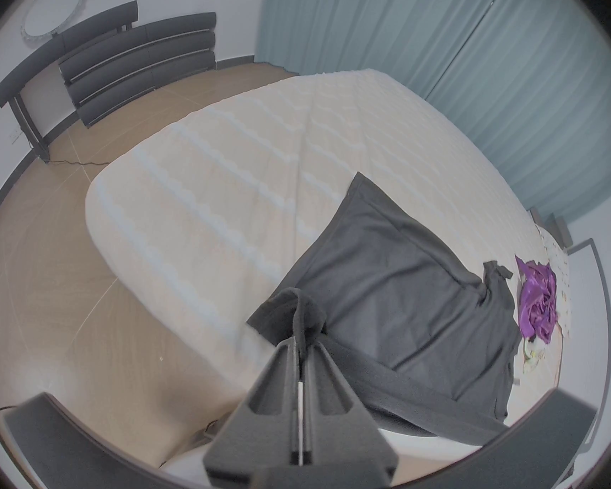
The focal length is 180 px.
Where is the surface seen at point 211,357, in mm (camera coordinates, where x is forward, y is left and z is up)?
(155, 95, -115)

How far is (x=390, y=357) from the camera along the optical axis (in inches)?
7.28

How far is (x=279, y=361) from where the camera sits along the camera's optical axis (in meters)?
0.071

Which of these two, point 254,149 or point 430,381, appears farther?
point 254,149

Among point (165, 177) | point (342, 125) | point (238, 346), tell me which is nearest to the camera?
point (238, 346)

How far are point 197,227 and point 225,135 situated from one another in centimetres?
16.9

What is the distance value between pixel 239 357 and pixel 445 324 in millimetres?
283

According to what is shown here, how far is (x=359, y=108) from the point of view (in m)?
0.429

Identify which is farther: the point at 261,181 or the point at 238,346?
the point at 261,181

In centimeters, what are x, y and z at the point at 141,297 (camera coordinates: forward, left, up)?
(16.7, 19.3, -6.2)

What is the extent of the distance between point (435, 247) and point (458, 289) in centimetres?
8.3

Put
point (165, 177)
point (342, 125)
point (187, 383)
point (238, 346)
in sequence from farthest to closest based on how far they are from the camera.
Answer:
point (187, 383), point (342, 125), point (165, 177), point (238, 346)

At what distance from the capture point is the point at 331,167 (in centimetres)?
28.9

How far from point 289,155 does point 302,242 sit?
5.83 inches

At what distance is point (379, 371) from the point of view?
0.544 feet

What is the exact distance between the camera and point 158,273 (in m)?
0.161

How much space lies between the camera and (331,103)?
0.393 m

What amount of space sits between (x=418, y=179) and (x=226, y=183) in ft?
1.237

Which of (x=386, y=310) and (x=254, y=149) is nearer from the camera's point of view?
(x=386, y=310)

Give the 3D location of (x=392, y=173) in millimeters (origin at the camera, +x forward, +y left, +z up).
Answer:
(330, -170, 138)

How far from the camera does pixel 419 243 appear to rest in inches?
10.40

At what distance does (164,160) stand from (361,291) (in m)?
0.315

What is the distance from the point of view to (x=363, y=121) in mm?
397
